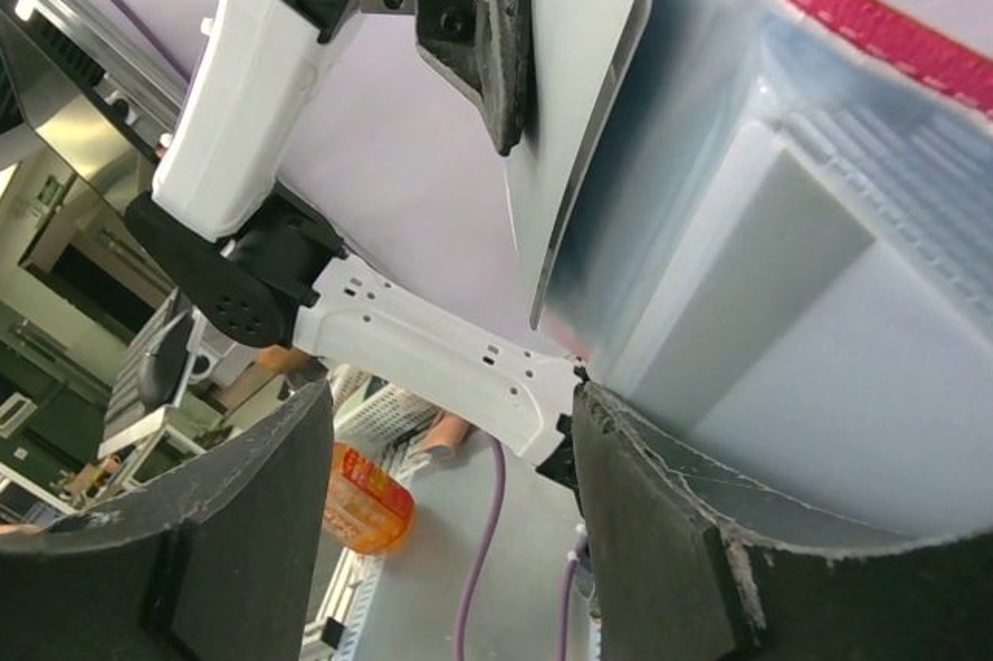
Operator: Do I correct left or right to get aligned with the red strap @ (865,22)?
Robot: Right, judging by the image.
